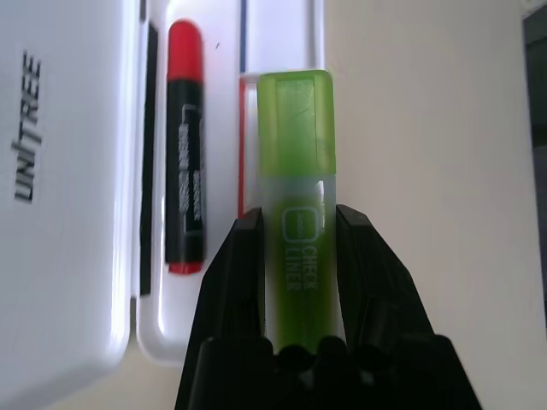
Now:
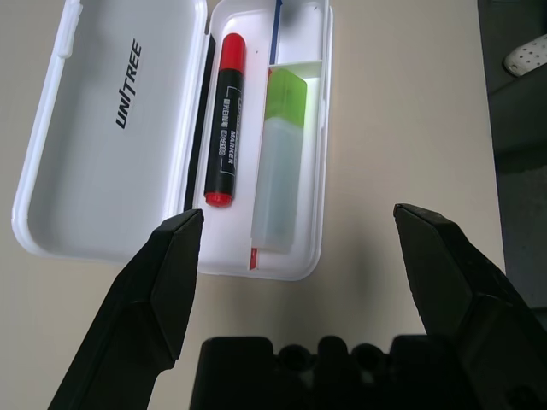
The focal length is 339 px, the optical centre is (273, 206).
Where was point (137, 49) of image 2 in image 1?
[33, 68]
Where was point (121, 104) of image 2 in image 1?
[20, 166]
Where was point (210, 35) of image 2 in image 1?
[149, 22]
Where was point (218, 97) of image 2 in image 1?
[170, 123]
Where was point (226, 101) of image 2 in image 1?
[183, 129]
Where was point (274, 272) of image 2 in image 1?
hidden
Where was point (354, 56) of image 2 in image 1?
[354, 57]
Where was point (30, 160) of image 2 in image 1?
out of view
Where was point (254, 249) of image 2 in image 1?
hidden
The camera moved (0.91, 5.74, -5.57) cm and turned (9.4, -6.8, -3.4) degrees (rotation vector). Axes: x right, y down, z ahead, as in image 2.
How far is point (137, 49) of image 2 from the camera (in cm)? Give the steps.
Same point in image 1: (33, 68)
Lens distortion: small
Without the rotation = (33, 68) rotated by (-9.4, 6.8, 3.4) degrees = (105, 125)
Parallax in y = 125 - 49 = 76 px
Pixels from centre = 125 - 206 = -81 px
Depth = (focal length * move down - pixels from centre * move ahead) / parallax = (339 * 5.74 - (-81) * (-5.57)) / 76 = (1945.86 - 451.17) / 76 = 1494.69 / 76 = 19.7 cm
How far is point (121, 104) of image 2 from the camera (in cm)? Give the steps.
Same point in image 1: (20, 166)
Lens distortion: small
Without the rotation = (20, 166) rotated by (-9.4, 6.8, 3.4) degrees = (81, 210)
Parallax in y = 210 - 104 = 106 px
Pixels from centre = 210 - 206 = 4 px
Depth = (focal length * move down - pixels from centre * move ahead) / parallax = (339 * 5.74 - 4 * (-5.57)) / 106 = (1945.86 - (-22.28)) / 106 = 1968.14 / 106 = 18.6 cm
